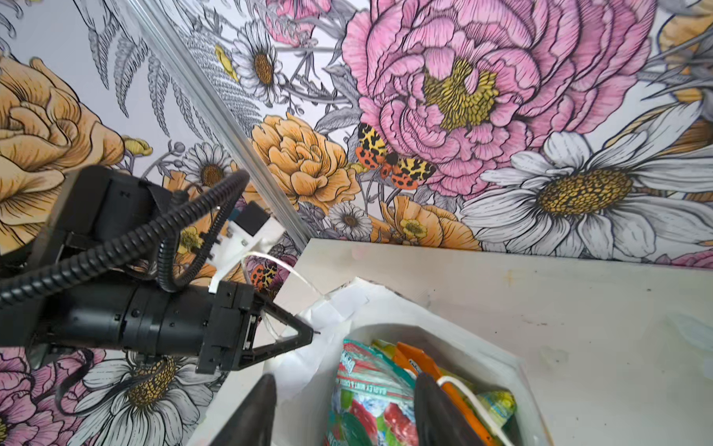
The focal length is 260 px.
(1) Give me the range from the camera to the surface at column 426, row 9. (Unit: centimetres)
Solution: 32.6 cm
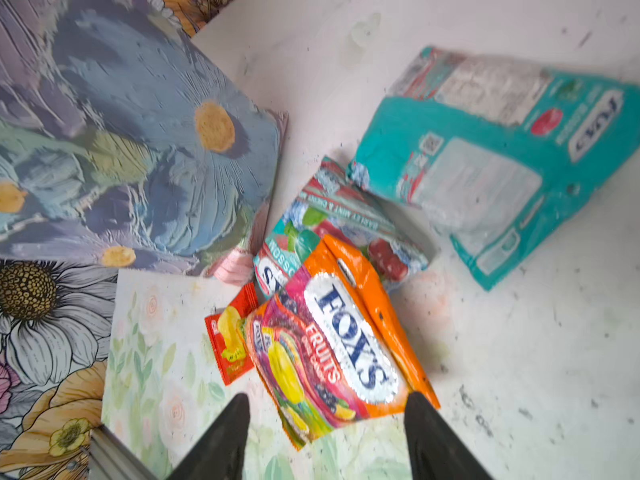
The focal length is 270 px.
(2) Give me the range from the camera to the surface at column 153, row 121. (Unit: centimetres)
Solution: 19.2 cm
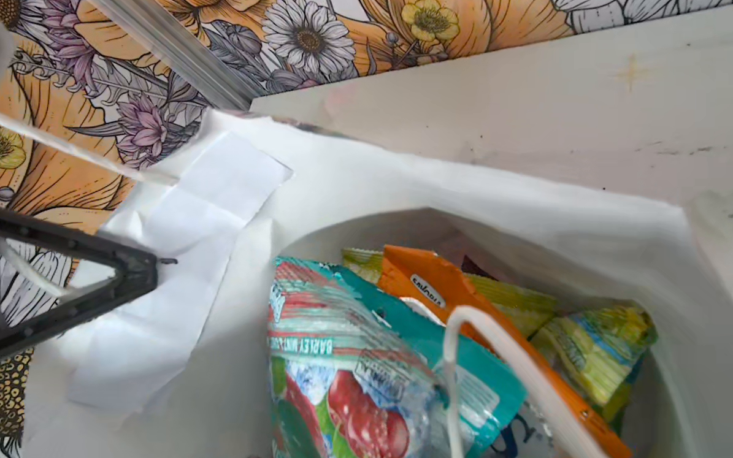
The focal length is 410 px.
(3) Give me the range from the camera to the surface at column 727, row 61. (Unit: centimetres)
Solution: 32.0 cm
